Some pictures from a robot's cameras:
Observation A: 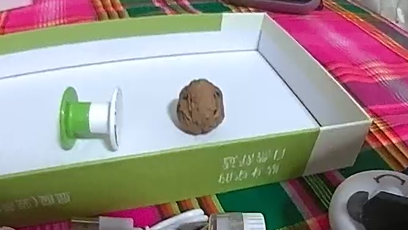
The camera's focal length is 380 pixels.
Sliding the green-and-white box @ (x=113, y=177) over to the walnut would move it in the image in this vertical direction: up.
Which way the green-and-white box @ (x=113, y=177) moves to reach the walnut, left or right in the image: right.
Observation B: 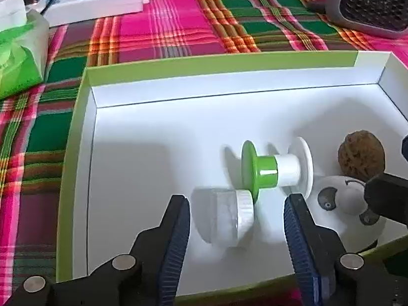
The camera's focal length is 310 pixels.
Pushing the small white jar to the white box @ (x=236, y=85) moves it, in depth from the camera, farther
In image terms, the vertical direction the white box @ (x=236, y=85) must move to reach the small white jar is down.
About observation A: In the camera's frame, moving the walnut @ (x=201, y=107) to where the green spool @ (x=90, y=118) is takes 5.7 centimetres to the left, 0.7 centimetres down and 2.3 centimetres back.
